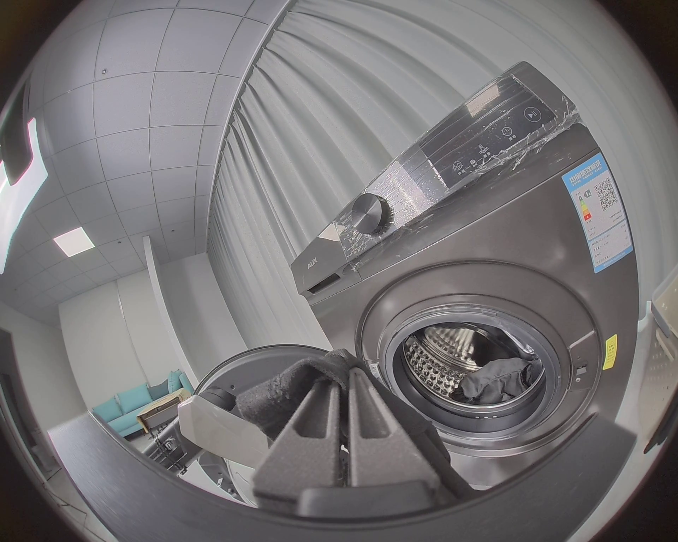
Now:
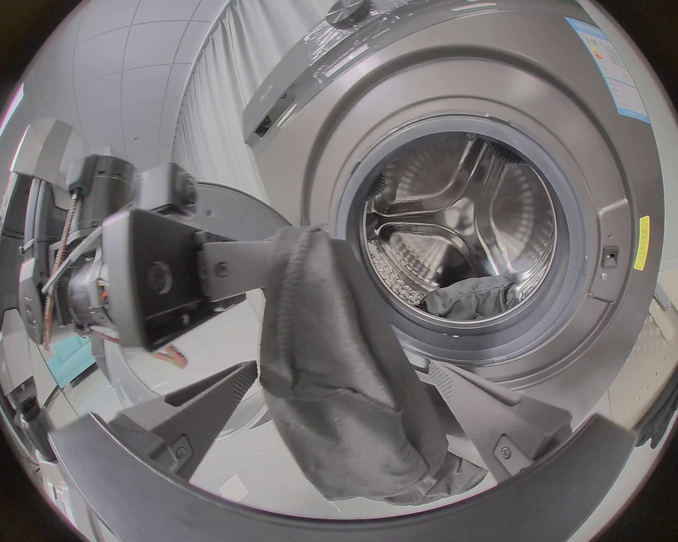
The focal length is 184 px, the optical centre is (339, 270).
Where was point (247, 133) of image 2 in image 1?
[301, 289]
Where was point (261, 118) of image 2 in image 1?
[313, 283]
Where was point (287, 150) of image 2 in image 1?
[340, 311]
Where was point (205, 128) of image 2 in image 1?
[238, 225]
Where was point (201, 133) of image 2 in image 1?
[235, 230]
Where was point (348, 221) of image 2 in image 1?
[394, 362]
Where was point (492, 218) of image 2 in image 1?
hidden
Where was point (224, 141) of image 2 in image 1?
[257, 240]
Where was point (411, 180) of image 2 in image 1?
hidden
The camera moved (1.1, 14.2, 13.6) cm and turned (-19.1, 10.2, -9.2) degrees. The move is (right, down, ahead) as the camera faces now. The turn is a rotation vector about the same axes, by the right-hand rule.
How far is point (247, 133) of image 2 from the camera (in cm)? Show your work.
Match in image 1: (301, 289)
Lens distortion: too large to triangulate
Depth by eye ~ 27.6 cm
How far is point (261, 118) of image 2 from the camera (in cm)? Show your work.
Match in image 1: (313, 283)
Lens distortion: too large to triangulate
Depth by eye ~ 23.9 cm
